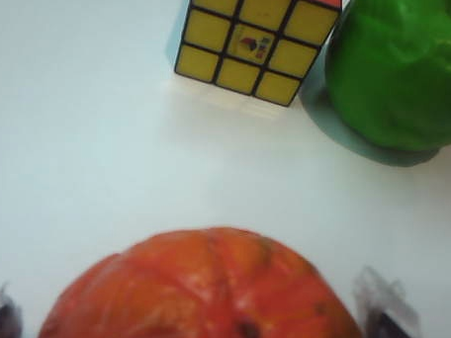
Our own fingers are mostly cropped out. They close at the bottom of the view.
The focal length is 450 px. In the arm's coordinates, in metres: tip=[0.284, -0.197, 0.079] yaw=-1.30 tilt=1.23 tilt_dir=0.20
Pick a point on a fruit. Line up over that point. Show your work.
Fruit: pixel (205, 305)
Where the gripper would land: (187, 323)
Gap right in the image: about 0.002 m
Gap up in the image: about 0.000 m
Image right, in the arm's axes = (cos(yaw), sin(yaw)) = (cos(-1.30), sin(-1.30)) = (0.267, -0.964)
Image up, in the arm's axes = (-sin(yaw), cos(yaw)) = (0.964, 0.267)
Move = gap right * image right + gap up * image up = 0.002 * (0.267, -0.964) + 0.000 * (0.964, 0.267) = (0.001, -0.002) m
New position = tip + move = (0.284, -0.197) + (0.001, -0.002) = (0.285, -0.199) m
Length of the move = sqrt(0.001^2 + (-0.002)^2) = 0.002 m
Lined up before moving (within 0.02 m)? 0.002 < 0.02, so yes
